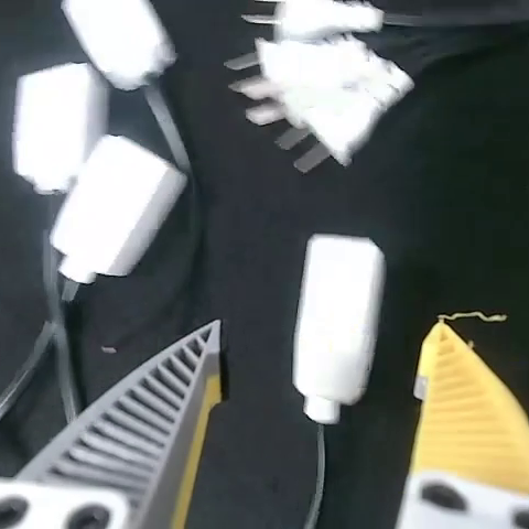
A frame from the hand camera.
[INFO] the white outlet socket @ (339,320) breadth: 1in
